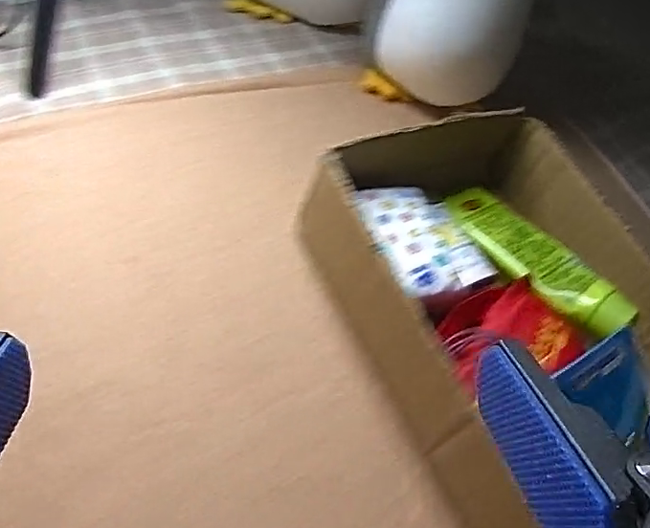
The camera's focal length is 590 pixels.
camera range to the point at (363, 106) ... 43.3 cm.
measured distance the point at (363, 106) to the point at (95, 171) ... 20.6 cm.
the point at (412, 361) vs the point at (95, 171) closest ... The point at (412, 361).
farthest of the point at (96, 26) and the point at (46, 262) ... The point at (96, 26).
